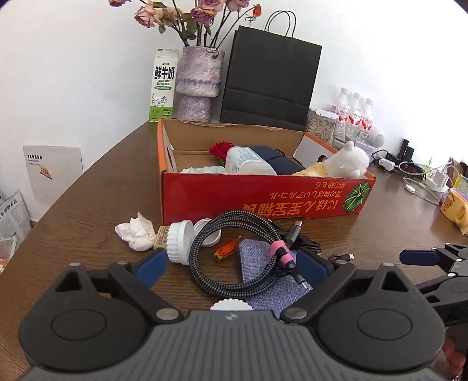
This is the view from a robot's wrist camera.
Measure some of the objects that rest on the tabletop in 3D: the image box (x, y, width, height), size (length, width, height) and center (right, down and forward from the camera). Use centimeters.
white plastic bottle cap: [166, 220, 29, 45], [3.0, 2.1, 4.1], [-4.9, 5.0, 19.0] cm
crumpled white tissue: [114, 212, 42, 39], [3.8, 3.3, 2.3], [-9.8, 4.5, 20.0] cm

